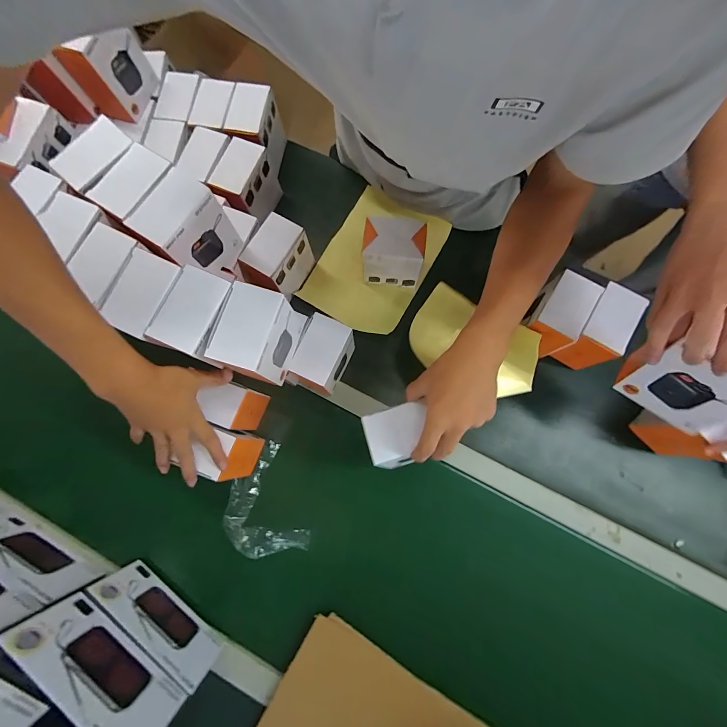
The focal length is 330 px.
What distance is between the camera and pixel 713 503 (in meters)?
0.543

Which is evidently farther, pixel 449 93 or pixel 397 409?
pixel 397 409

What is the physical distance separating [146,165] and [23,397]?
34.98 inches

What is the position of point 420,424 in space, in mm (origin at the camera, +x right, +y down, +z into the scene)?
(71, 75, 412)

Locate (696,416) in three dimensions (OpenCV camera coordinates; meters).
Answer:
(0.388, 0.062, 0.387)

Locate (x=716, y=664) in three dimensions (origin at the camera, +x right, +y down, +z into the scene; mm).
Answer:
(516, 440, 486)

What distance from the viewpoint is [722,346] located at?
312 mm

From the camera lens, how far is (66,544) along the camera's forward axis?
542mm

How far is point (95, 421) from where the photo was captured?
43.53 inches

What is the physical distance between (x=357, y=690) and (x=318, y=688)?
0.057 meters

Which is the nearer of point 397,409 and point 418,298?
point 397,409

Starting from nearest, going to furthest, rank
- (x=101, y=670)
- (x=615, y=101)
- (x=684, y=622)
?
(x=615, y=101), (x=101, y=670), (x=684, y=622)

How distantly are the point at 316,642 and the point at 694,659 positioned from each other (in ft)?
1.818

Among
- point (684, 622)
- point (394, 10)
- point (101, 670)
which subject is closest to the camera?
point (394, 10)

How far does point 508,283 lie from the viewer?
368 mm

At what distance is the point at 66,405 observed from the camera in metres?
1.024

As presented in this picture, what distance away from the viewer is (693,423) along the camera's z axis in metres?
0.395

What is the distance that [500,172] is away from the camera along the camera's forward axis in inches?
12.79

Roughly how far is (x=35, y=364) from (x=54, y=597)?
0.785 metres

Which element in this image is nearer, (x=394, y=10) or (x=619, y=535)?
(x=394, y=10)

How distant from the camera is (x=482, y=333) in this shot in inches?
13.86

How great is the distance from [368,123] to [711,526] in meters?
0.788

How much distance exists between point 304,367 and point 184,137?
0.466m
